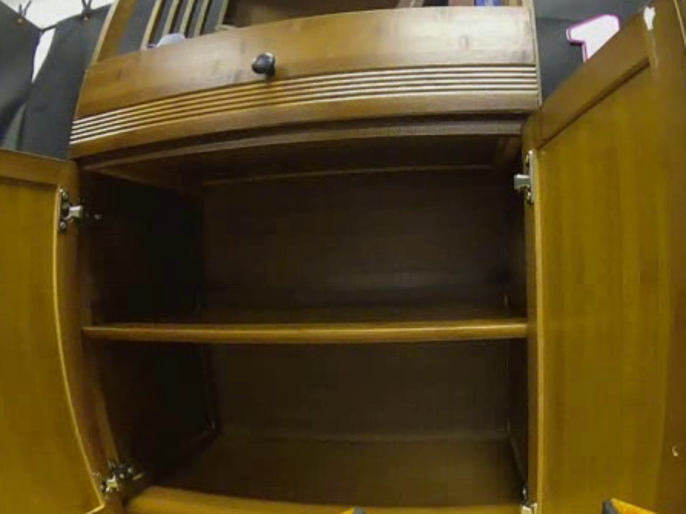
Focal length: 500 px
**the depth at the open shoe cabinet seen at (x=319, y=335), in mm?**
508 millimetres.

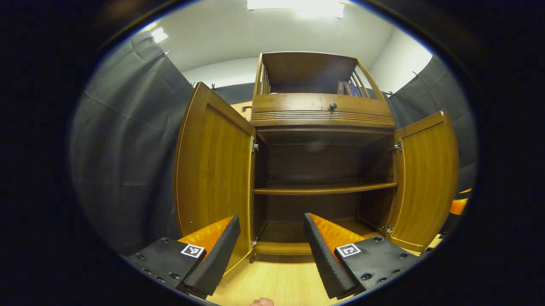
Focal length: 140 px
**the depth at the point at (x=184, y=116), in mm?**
171 millimetres.

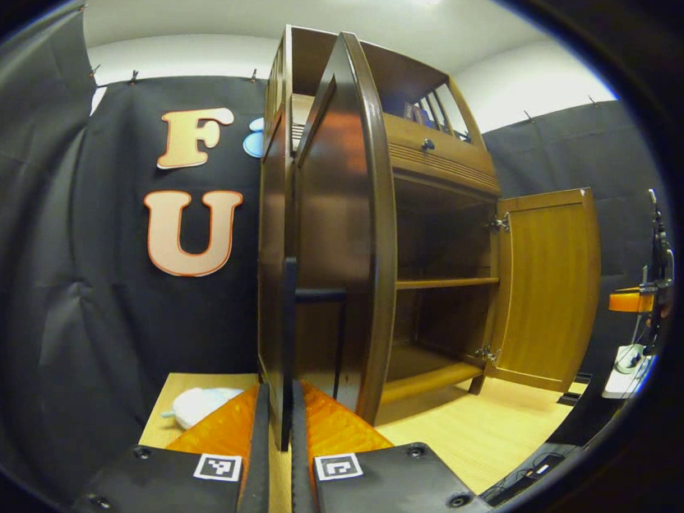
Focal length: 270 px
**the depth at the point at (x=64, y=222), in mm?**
440 millimetres.

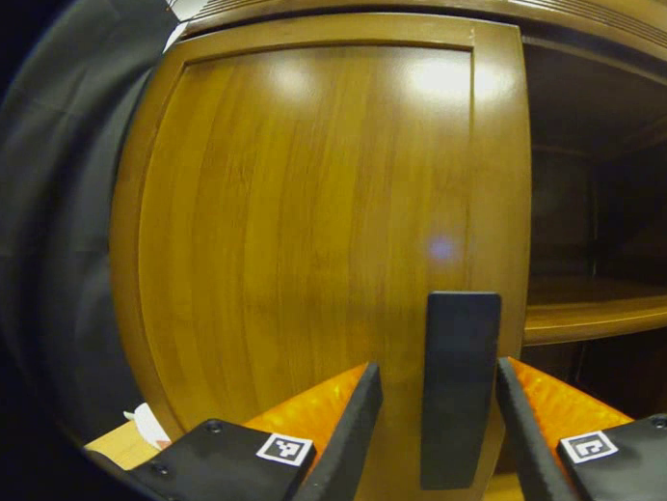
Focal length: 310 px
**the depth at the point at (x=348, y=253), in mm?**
163 millimetres.

